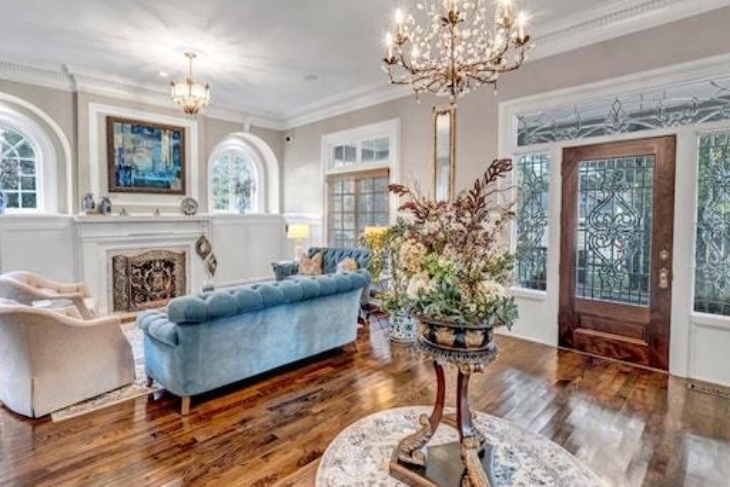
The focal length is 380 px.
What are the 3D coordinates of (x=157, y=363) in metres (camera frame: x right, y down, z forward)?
(-1.63, 0.93, 2.96)

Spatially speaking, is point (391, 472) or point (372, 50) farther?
point (372, 50)

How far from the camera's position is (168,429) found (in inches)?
102

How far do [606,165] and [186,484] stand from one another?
4.27 meters

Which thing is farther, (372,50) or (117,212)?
(117,212)

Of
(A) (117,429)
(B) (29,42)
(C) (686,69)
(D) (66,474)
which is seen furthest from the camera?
(B) (29,42)

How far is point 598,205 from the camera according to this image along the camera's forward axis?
3.86 metres

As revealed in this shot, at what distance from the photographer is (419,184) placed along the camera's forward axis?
5.33m

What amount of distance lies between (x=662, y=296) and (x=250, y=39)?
15.9 ft

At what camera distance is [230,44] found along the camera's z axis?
4167 mm

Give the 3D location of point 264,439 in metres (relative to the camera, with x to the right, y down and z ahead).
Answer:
(-0.66, 1.25, 2.49)

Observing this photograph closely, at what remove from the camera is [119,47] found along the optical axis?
4183 mm

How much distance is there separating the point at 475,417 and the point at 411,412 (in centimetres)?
45

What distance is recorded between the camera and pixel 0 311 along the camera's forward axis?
245cm

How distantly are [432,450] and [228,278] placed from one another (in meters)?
5.36

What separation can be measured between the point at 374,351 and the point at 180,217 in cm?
386

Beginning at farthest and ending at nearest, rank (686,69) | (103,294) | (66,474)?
(103,294) > (686,69) > (66,474)

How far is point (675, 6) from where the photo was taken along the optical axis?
3.26 metres

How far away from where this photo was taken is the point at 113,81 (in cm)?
517

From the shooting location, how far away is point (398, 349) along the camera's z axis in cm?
417

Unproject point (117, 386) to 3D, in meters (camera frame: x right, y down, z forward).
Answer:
(-2.03, 1.16, 3.09)

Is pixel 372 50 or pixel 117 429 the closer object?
pixel 117 429

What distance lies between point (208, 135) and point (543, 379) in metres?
6.10
